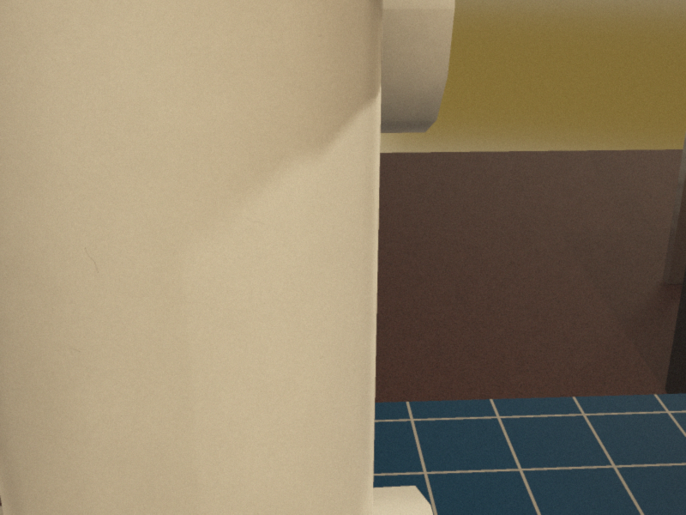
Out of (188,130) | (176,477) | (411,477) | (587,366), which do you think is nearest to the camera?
(188,130)

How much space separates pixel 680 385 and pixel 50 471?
7.667 feet

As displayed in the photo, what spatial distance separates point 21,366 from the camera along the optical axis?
0.482ft

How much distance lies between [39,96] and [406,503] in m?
0.136

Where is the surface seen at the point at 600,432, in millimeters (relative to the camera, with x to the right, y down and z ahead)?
(145, 98, 494)

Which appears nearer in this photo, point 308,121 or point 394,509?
point 308,121

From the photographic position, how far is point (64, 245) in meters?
0.133

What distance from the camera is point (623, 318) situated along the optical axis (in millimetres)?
2780

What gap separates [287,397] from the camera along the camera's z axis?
0.150 m

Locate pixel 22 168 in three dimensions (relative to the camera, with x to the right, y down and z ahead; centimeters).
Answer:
(-4.8, -1.3, 13.2)

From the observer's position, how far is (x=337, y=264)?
0.151 metres

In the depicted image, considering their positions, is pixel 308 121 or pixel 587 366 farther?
pixel 587 366

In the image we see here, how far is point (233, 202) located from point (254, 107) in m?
0.015

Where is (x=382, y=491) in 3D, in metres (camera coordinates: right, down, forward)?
(0.010, 0.061, 0.230)

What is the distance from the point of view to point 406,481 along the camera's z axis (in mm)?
452

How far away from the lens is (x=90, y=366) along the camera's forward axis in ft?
0.459

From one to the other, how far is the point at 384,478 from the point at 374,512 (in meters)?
0.250

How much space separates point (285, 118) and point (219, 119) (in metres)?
0.011

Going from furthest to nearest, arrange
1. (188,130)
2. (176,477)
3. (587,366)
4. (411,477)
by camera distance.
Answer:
(587,366), (411,477), (176,477), (188,130)

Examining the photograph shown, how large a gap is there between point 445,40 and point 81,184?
0.569 feet

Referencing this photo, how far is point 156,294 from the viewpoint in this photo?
0.136 metres

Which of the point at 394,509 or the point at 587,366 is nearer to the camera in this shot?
the point at 394,509

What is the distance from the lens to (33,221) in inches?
5.30
